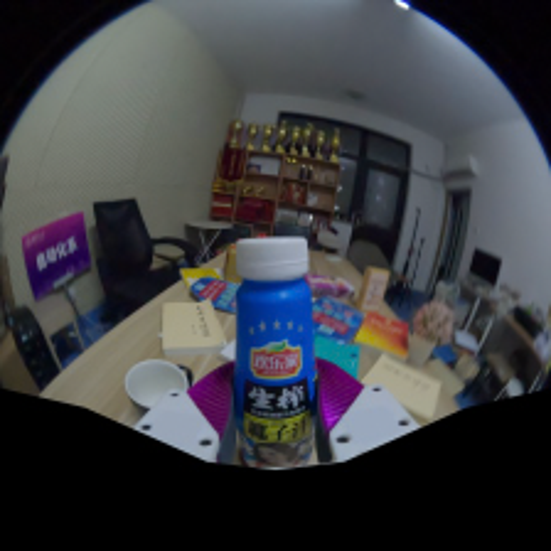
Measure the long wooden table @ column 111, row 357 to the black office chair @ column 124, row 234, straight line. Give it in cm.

~117.5 centimetres

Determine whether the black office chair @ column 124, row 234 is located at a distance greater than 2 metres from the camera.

No

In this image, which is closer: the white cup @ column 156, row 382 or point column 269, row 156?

The white cup @ column 156, row 382

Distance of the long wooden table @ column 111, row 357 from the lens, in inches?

~11.7 inches

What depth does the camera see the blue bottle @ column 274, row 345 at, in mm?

~91 millimetres

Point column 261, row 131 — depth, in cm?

~276.5 centimetres

